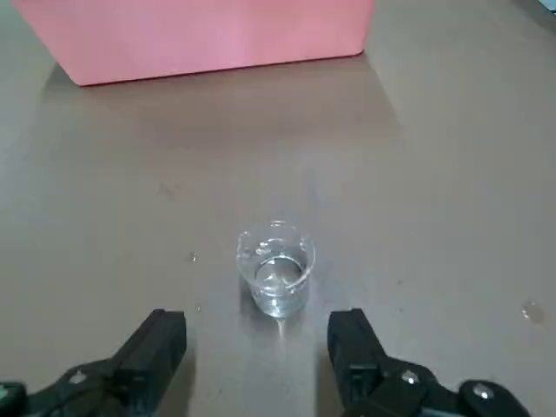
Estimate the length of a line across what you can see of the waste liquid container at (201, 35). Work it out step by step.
Actual span ≈ 29.7 cm
Edge pixels: (43, 43), (364, 43)
Span in pixels = 364 - 43 = 321 px
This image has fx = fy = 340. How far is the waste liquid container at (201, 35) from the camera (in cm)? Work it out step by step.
Depth = focal length · actual span / span in pixels = 340 · 29.7 / 321 = 31.5 cm
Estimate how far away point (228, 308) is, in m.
0.198
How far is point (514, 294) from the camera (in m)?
0.194
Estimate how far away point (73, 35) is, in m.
0.293
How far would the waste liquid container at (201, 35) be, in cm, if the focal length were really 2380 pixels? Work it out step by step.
Depth = focal length · actual span / span in pixels = 2380 · 29.7 / 321 = 220.2 cm
